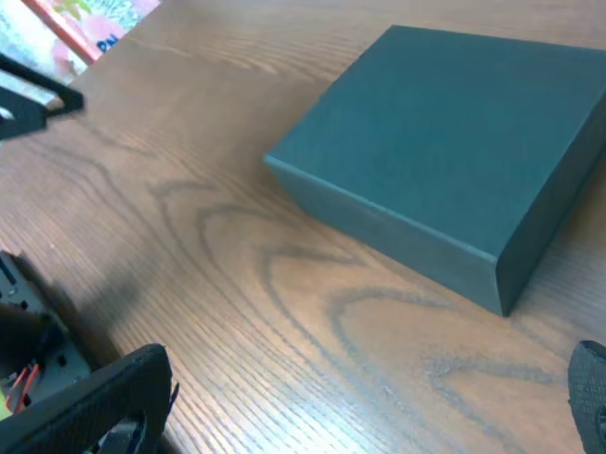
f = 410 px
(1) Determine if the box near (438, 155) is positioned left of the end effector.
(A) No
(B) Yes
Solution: (A) No
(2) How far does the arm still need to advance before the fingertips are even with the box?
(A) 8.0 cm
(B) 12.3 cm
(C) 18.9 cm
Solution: (C) 18.9 cm
